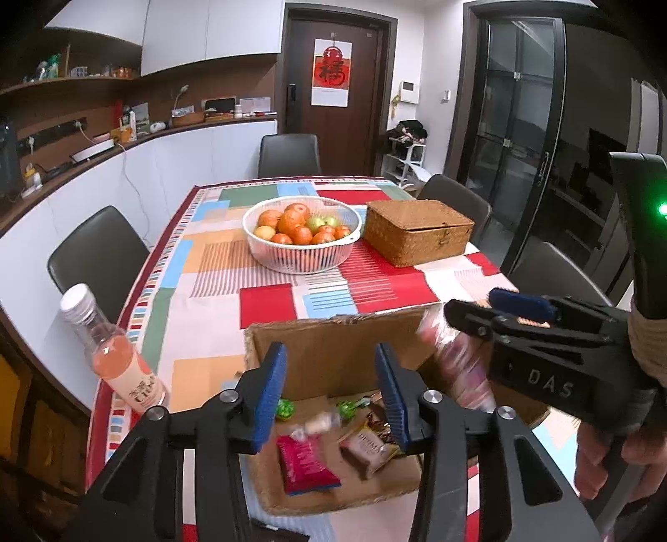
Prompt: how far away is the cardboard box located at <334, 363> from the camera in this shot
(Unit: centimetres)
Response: about 24.9cm

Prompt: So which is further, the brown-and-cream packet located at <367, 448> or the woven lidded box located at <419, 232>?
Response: the woven lidded box

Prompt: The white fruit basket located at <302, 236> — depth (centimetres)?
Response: about 47.6cm

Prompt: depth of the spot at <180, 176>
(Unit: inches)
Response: about 60.4in

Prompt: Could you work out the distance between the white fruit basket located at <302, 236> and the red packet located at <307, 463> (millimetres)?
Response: about 380mm

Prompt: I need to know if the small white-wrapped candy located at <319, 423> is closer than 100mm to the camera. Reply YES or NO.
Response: NO

